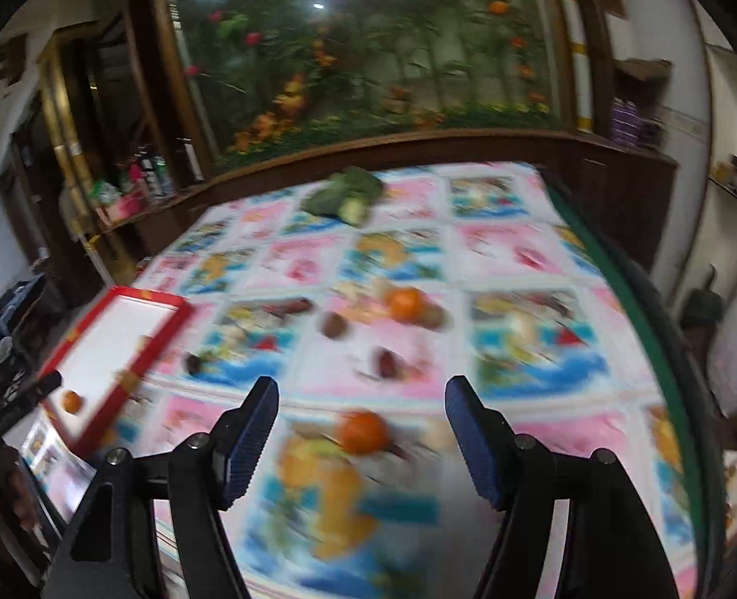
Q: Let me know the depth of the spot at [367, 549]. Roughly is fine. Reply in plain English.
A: From the lens, the spot at [367, 549] is about 14 centimeters away.
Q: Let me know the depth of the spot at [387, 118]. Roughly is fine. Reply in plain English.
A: From the lens, the spot at [387, 118] is about 115 centimeters away.
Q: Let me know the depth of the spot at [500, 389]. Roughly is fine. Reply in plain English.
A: From the lens, the spot at [500, 389] is about 21 centimeters away.
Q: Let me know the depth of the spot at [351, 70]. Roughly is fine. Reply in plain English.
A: From the lens, the spot at [351, 70] is about 104 centimeters away.
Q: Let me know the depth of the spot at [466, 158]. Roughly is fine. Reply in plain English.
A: From the lens, the spot at [466, 158] is about 113 centimeters away.
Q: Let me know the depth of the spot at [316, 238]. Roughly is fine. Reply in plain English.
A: From the lens, the spot at [316, 238] is about 46 centimeters away.
